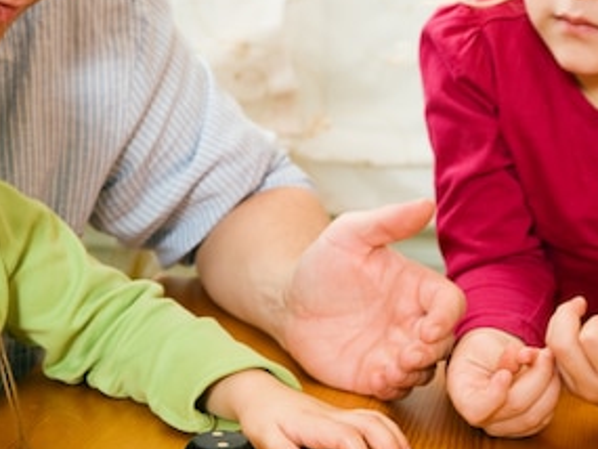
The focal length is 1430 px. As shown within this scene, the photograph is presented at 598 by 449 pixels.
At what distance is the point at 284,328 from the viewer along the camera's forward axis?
4.29 ft

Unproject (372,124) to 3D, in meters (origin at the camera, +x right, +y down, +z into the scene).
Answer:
(0.11, -0.15, 2.10)

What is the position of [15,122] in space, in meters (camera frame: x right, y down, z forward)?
(-0.28, -0.10, 1.41)

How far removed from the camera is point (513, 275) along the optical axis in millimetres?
1359

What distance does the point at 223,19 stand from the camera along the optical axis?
81.8 inches

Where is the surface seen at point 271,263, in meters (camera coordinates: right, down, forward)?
(-0.03, 0.04, 1.38)

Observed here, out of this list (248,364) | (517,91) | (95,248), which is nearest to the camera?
(248,364)

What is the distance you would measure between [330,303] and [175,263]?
0.33m

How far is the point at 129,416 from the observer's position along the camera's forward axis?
114 centimetres

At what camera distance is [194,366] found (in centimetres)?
113

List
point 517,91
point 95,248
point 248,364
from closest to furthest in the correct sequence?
point 248,364 < point 517,91 < point 95,248

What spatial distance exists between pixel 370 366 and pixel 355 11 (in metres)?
0.97

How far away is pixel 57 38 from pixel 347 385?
1.57 feet

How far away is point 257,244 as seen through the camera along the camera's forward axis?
1421 mm

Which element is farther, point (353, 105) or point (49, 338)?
point (353, 105)

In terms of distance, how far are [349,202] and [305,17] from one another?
28cm

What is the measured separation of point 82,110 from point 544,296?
0.49 meters

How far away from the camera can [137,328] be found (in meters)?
1.18

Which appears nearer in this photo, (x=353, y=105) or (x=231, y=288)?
(x=231, y=288)

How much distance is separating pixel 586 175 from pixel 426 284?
236mm

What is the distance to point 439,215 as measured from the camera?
1.42 meters

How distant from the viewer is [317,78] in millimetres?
2094
